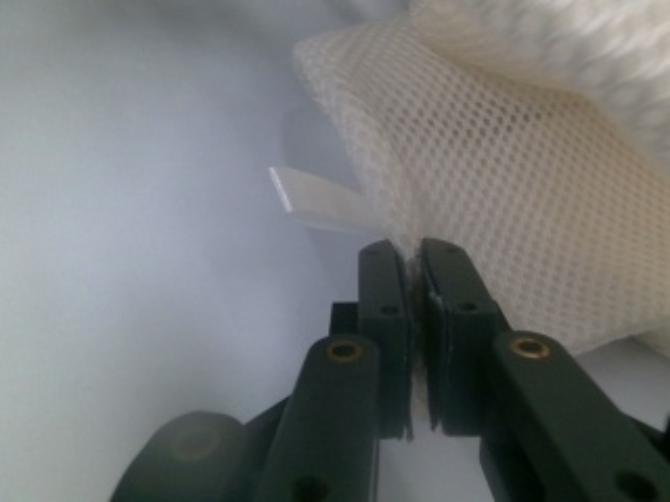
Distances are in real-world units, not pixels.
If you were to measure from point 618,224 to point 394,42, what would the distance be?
10.3 cm

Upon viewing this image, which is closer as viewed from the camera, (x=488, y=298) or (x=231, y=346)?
(x=488, y=298)

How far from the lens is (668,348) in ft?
0.438

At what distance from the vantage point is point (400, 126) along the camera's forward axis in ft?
0.502

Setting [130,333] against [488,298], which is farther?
[130,333]

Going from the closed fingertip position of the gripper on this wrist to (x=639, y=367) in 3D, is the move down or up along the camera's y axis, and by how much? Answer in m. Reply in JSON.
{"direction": "down", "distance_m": 0.029}

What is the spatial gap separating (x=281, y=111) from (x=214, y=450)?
0.150 meters

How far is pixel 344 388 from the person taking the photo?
62 millimetres

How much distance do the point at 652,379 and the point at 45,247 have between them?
0.193m

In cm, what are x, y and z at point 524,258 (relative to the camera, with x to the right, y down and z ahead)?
(5.6, 0.2, 13.1)

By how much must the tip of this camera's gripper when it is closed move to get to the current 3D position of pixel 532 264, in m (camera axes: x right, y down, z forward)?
(0.041, -0.002, 0.018)

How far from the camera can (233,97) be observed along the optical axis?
0.185 m

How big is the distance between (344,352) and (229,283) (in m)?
0.081

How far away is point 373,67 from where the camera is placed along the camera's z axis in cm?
16.4

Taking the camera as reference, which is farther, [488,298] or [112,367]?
[112,367]

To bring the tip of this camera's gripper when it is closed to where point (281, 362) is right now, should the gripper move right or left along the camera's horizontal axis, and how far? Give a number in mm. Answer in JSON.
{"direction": "left", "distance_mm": 32}

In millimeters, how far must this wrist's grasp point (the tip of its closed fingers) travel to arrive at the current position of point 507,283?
35

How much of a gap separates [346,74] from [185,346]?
0.345 ft

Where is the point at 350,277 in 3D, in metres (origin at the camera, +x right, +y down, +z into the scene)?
(0.005, 0.008, 0.141)

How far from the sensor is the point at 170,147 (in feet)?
0.563

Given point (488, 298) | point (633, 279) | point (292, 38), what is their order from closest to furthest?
1. point (488, 298)
2. point (633, 279)
3. point (292, 38)

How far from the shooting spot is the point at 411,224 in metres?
0.118

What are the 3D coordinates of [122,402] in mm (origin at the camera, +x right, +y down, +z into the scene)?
(-57, 41, 128)

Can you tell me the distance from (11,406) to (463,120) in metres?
0.161

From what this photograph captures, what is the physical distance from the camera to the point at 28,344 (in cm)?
13.6

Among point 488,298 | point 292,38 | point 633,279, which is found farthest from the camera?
point 292,38

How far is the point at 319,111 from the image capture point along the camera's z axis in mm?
183
